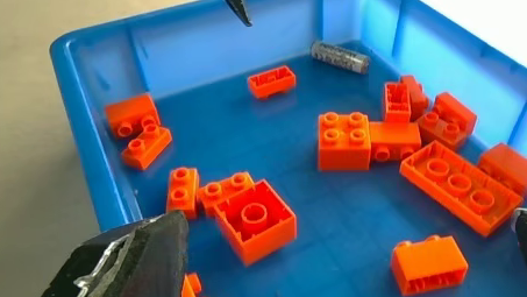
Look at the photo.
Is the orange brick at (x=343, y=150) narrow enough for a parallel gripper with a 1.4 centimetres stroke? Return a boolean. false
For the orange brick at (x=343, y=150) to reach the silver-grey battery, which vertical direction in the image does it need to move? up
